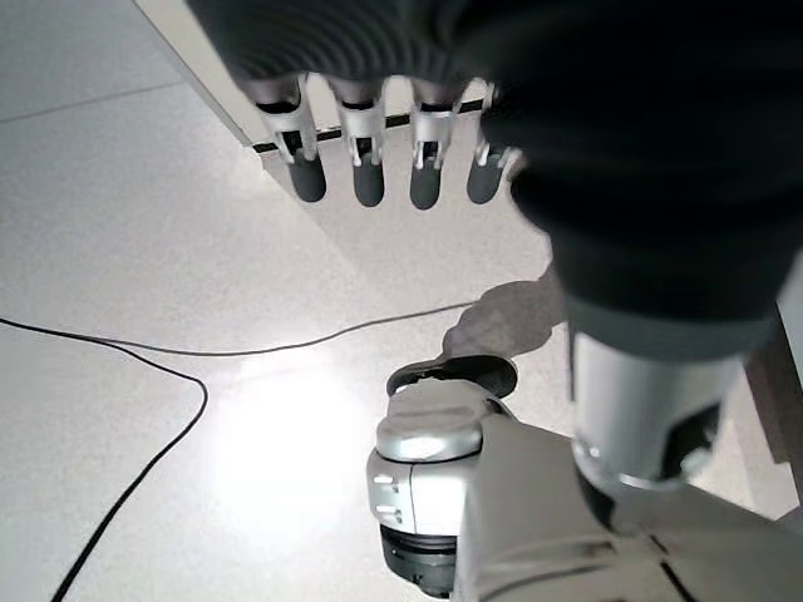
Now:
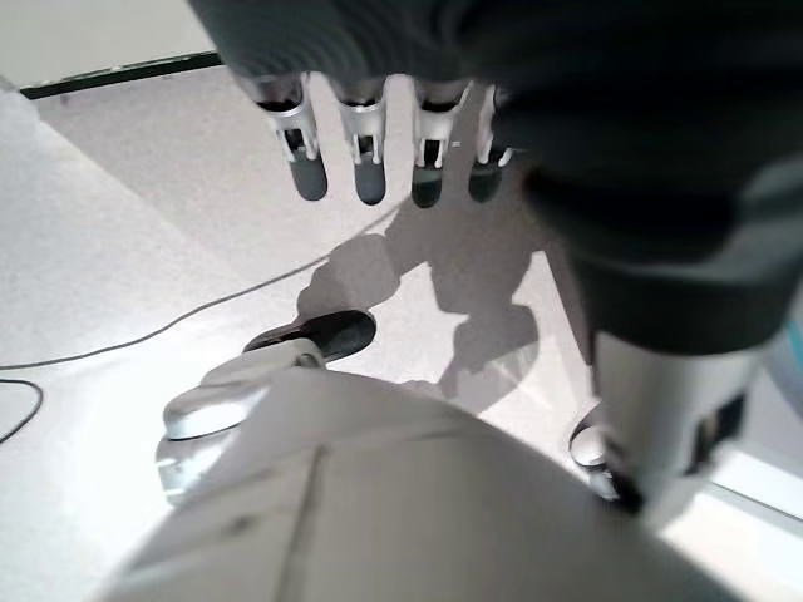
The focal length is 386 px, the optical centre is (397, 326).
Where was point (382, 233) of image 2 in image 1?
[534, 281]
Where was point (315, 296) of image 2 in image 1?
[460, 337]
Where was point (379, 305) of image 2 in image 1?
[523, 355]
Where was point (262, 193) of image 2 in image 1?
[426, 236]
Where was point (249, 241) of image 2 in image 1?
[406, 278]
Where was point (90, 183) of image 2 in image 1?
[292, 221]
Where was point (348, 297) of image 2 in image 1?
[491, 342]
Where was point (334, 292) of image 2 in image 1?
[478, 336]
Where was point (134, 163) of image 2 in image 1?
[327, 206]
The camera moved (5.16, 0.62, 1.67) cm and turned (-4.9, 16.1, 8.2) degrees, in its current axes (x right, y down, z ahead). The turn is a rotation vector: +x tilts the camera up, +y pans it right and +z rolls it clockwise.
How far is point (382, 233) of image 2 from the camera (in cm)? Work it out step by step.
Match in image 1: (534, 281)
Lens distortion: small
Corrected for the turn = (534, 281) rotated by (4.9, -16.1, -8.2) degrees = (412, 240)
Disparity in x = 412 - 382 = 30 px
Pixels from centre = 412 - 397 = 15 px
Depth = (focal length * move right - pixels from centre * move ahead) / disparity = (386 * 5.16 - 15 * 1.67) / 30 = (1991.76 - 25.05) / 30 = 1966.71 / 30 = 65.6 cm
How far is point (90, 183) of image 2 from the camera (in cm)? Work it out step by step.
Match in image 1: (292, 221)
Lens distortion: too large to triangulate
Estimated depth: about 59.5 cm
